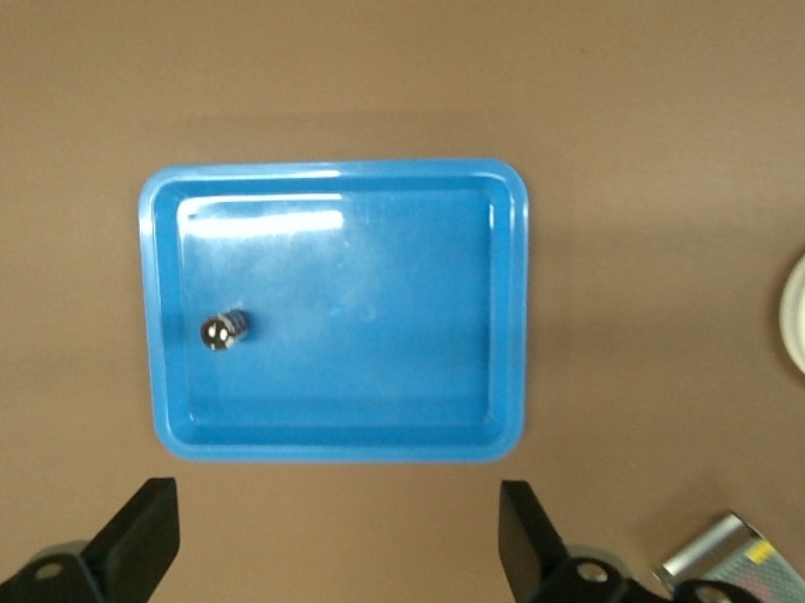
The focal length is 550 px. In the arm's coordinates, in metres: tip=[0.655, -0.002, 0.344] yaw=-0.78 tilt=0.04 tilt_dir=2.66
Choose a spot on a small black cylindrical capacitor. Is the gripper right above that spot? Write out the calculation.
Small black cylindrical capacitor: at (222, 329)
Going straight down, the gripper lands at: (375, 334)
Offset right in the image ≈ -0.127 m
Offset up in the image ≈ 0.013 m
Image right, in the arm's axes = (cos(yaw), sin(yaw)) = (cos(-0.78), sin(-0.78)) = (0.711, -0.703)
Image up, in the arm's axes = (-sin(yaw), cos(yaw)) = (0.703, 0.711)
Move = offset right × image right + offset up × image up = -0.127 × (0.711, -0.703) + 0.013 × (0.703, 0.711) = (-0.081, 0.099) m
Goal = tip + move = (0.655, -0.002) + (-0.081, 0.099) = (0.574, 0.097) m
Distance to move = √((-0.081)² + 0.099²) = 0.128 m
Lined up (within 0.02 m)? 0.128 ≥ 0.02, so no
